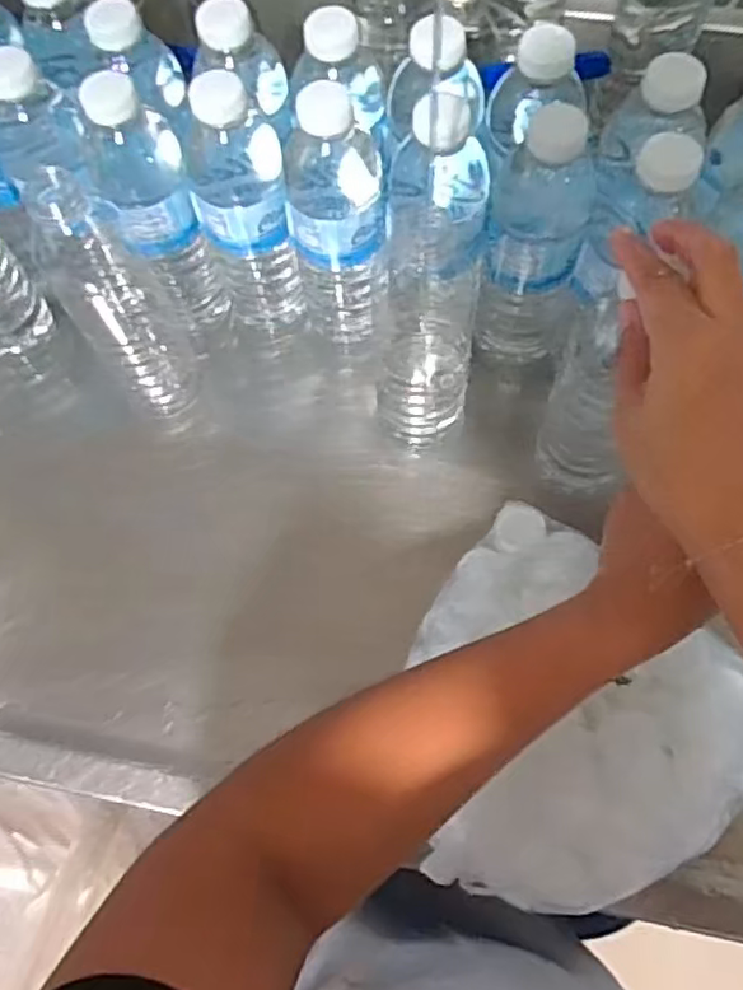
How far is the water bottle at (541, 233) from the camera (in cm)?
50.0
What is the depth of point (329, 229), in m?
0.488
